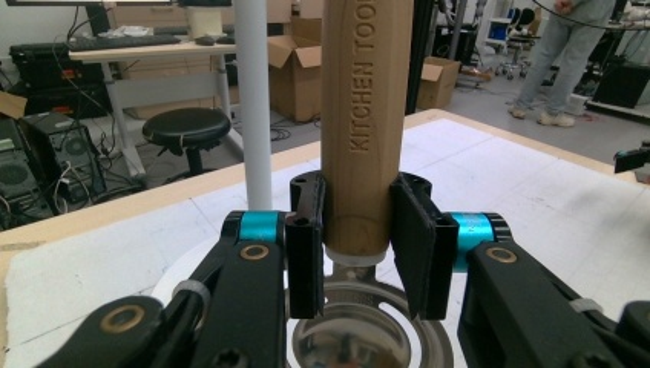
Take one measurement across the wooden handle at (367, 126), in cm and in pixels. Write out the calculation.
Actual size ≈ 2.3 cm
Edges: (322, 124), (402, 129)
Size in pixels = √((402 − 322)² + (129 − 124)²) = 80 px
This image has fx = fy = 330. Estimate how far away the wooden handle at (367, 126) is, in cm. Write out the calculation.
Depth = focal length × actual size / size in pixels = 330 × 2.3 / 80 = 9.5 cm
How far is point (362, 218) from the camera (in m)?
0.10
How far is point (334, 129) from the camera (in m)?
0.09
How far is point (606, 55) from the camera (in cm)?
291.5
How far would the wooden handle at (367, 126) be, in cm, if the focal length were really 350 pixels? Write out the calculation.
Depth = focal length × actual size / size in pixels = 350 × 2.3 / 80 = 10.1 cm
